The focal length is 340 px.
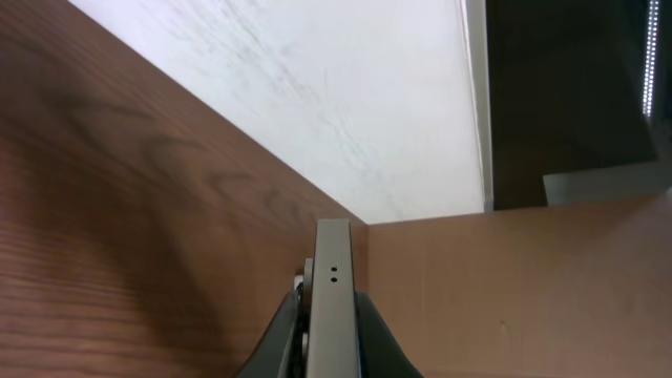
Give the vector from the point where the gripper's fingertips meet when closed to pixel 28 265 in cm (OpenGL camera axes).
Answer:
(-25.4, -2.8, -18.2)

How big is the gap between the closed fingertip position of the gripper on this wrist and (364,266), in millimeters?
969

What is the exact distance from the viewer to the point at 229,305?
0.490 m

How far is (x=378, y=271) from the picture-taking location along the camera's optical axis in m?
1.041

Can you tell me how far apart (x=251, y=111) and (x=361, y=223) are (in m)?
0.632

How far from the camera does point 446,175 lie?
29.06 inches

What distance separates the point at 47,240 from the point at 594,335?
0.994m

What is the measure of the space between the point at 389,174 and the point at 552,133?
356 mm

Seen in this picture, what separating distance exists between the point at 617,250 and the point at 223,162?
2.952ft

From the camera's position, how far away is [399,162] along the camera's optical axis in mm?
678

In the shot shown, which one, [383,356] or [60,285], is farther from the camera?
[60,285]

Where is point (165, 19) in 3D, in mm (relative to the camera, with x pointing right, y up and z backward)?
(-182, 179, -355)

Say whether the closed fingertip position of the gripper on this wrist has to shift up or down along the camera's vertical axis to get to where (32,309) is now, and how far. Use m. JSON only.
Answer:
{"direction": "down", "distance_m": 0.064}

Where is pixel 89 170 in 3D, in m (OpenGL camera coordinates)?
(-0.244, 0.019, -0.331)

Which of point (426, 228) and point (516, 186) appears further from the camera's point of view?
point (426, 228)

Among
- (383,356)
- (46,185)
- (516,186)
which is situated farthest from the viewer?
(516,186)

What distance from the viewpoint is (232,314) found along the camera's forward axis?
0.492 metres

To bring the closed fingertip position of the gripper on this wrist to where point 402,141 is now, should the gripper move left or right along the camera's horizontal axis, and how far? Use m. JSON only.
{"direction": "right", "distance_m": 0.114}

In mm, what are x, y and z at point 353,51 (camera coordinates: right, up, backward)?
(17, 161, -398)

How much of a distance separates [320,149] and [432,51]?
0.289m

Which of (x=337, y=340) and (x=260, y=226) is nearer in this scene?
(x=337, y=340)

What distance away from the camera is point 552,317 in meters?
0.806

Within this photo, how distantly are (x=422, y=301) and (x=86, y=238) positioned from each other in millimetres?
834

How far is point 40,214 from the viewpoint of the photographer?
0.289 m

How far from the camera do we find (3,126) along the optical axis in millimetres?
274

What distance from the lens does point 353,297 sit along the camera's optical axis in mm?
83

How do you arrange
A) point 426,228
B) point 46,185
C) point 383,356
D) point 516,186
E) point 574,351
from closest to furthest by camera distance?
point 383,356, point 46,185, point 574,351, point 516,186, point 426,228
